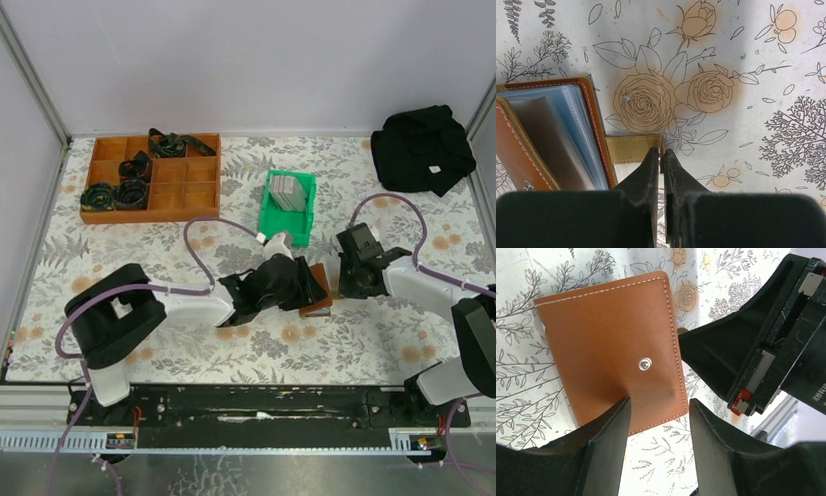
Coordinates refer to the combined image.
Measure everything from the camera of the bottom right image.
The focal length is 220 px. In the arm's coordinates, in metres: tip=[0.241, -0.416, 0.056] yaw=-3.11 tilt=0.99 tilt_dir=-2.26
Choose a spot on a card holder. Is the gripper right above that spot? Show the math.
Card holder: pixel (609, 345)
Going straight down, the gripper lands at: (651, 399)
Error right in the image: about -0.028 m
Error up in the image: about 0.038 m
Image right, in the arm's axes = (cos(yaw), sin(yaw)) = (cos(-3.11), sin(-3.11)) = (-1.000, -0.032)
Image up, in the arm's axes = (-sin(yaw), cos(yaw)) = (0.032, -1.000)
Move = error right * image right + error up * image up = -0.028 * (-1.000, -0.032) + 0.038 * (0.032, -1.000) = (0.029, -0.037) m
New position = tip + move = (0.241, -0.416) + (0.029, -0.037) = (0.270, -0.453) m
Length of the move = sqrt(0.029^2 + (-0.037)^2) = 0.047 m
Lined up (within 0.02 m)? 0.047 >= 0.02, so no
